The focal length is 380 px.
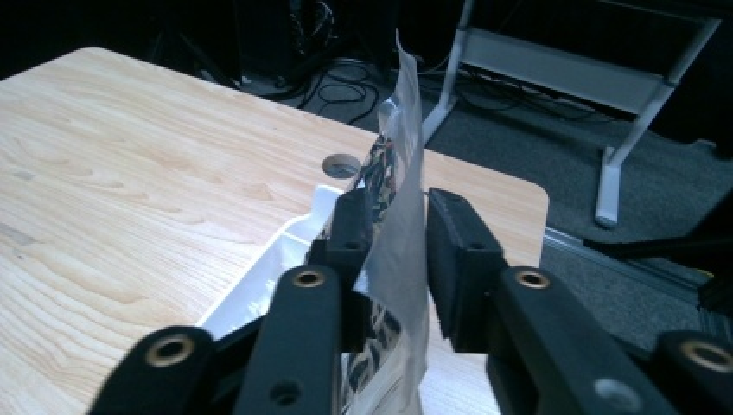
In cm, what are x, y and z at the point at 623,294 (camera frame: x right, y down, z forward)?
(74.0, 25.2, 107.2)

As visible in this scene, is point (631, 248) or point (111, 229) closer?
point (111, 229)

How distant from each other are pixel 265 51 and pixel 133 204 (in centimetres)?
140.9

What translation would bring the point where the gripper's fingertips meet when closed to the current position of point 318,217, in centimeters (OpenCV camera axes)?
(-5.0, 0.2, 22.2)

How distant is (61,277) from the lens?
34.5 cm

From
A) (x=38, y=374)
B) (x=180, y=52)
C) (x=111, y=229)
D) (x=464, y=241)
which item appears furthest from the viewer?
(x=180, y=52)

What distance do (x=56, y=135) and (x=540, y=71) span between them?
1.465 m

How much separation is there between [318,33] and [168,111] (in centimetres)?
144.4

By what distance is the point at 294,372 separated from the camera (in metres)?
0.050

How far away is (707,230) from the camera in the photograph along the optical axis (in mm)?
1003

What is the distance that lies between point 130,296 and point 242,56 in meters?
1.571

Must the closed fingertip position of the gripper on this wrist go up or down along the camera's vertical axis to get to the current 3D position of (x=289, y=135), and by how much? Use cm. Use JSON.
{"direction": "up", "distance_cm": 10.4}

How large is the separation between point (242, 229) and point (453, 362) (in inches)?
9.59

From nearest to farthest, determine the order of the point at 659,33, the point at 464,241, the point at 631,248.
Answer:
1. the point at 464,241
2. the point at 631,248
3. the point at 659,33

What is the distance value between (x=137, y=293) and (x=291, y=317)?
0.344 metres

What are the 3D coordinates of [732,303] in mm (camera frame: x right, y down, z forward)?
(994, 261, 1016)

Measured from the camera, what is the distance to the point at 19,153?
45.8 cm

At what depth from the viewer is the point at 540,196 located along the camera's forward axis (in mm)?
455

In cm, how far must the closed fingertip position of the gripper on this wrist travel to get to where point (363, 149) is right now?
39.5

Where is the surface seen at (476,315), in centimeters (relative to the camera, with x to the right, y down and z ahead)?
(2.3, 2.3, 7.9)

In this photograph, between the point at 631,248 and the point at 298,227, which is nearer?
the point at 298,227

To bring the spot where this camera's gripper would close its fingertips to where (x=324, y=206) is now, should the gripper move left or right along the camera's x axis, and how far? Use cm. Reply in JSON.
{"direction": "left", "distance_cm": 4.5}

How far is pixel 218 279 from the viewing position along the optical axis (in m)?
0.353

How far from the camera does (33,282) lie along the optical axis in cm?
34.0

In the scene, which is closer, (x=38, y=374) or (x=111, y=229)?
(x=38, y=374)

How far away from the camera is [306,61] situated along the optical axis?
1.743 m

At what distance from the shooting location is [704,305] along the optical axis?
1.065m
